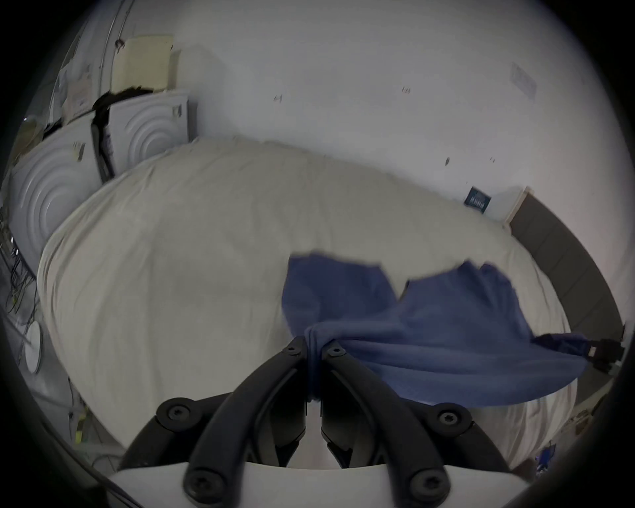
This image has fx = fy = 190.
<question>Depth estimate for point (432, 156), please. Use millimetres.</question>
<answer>801mm</answer>
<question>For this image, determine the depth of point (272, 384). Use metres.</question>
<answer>0.060m</answer>
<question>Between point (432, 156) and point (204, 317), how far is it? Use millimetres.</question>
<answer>1143mm</answer>
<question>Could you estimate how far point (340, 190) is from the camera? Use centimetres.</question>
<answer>52.0cm</answer>
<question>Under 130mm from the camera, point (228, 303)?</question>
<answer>No</answer>
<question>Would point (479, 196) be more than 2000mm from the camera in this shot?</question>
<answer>No</answer>
